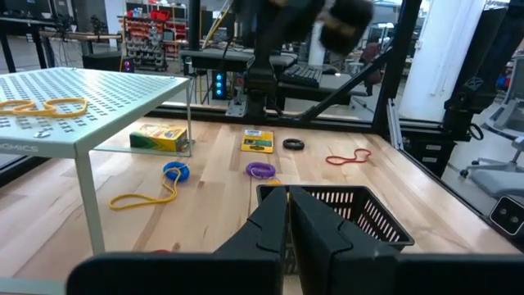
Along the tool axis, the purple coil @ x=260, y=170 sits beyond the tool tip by 0.36 m.
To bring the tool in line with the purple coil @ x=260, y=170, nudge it left.
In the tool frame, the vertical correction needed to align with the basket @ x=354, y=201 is 0.14 m down.
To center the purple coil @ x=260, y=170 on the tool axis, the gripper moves 0.02 m to the left and 0.15 m down.
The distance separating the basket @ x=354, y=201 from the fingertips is 0.29 m.
